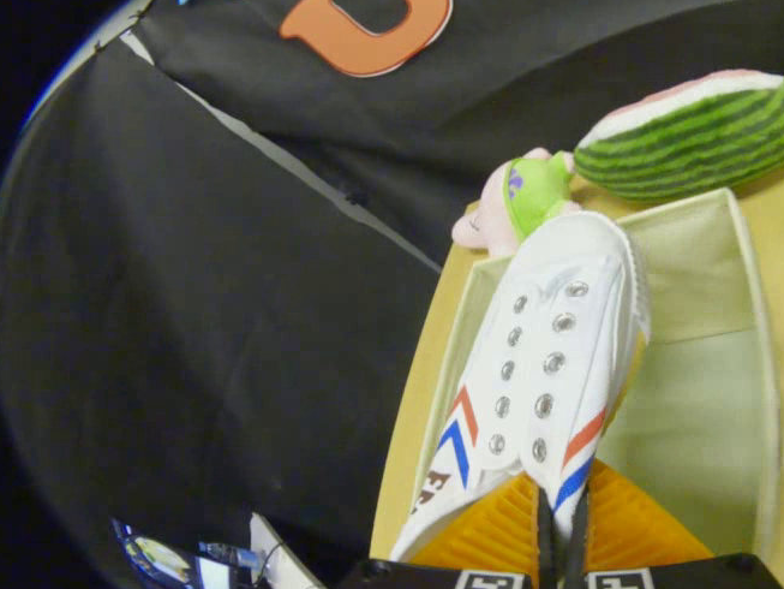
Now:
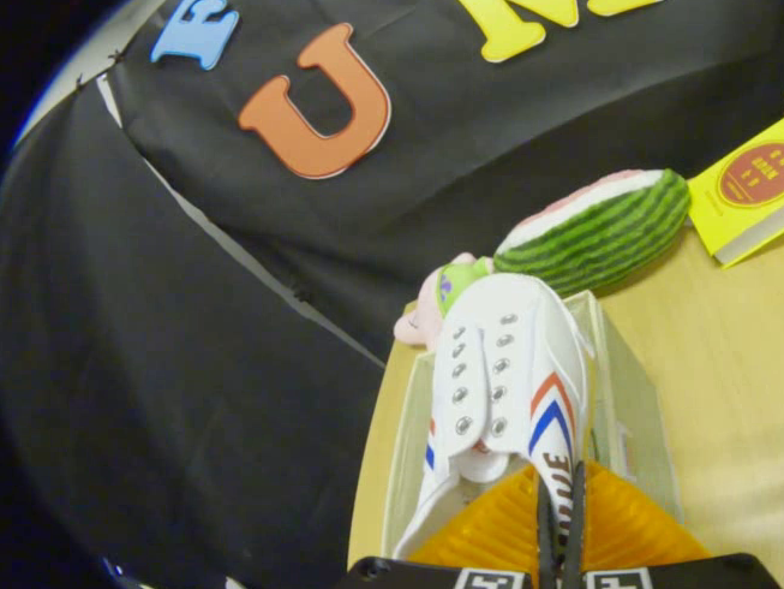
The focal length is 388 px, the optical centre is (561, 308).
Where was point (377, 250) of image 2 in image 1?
[438, 146]
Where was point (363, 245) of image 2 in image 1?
[423, 144]
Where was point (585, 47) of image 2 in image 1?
out of view
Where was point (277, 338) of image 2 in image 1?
[326, 247]
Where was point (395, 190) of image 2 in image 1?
[461, 83]
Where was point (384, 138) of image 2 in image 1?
[446, 30]
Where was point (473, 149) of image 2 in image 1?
[553, 40]
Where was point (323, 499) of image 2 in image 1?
[365, 419]
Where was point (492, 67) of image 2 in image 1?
out of view
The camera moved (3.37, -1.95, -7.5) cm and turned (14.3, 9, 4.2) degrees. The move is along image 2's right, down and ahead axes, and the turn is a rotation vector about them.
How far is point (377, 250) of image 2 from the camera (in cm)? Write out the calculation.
Match in image 1: (438, 146)
Lens distortion: too large to triangulate
Depth by eye ≈ 74.2 cm
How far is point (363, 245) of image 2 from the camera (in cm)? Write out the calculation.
Match in image 1: (423, 144)
Lens distortion: too large to triangulate
Depth by eye ≈ 72.9 cm
